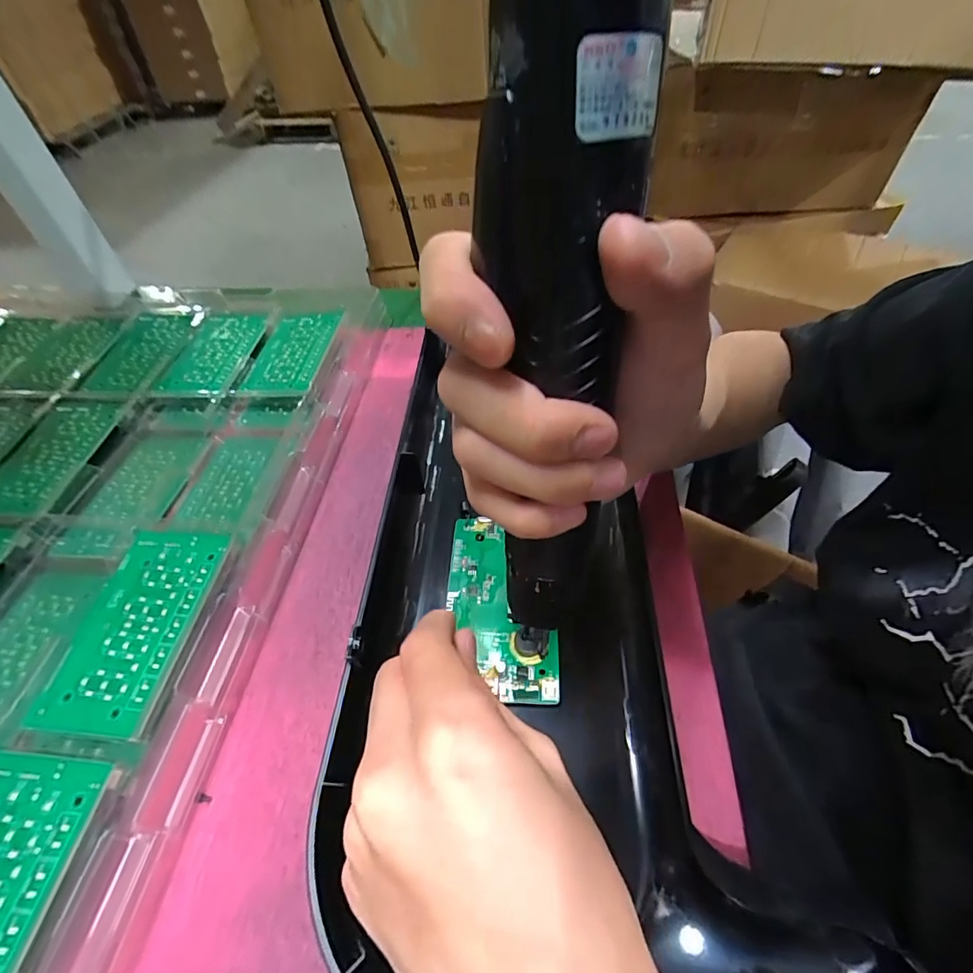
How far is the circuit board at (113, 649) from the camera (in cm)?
25.5
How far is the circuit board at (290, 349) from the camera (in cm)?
40.8
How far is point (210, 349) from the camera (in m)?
0.413
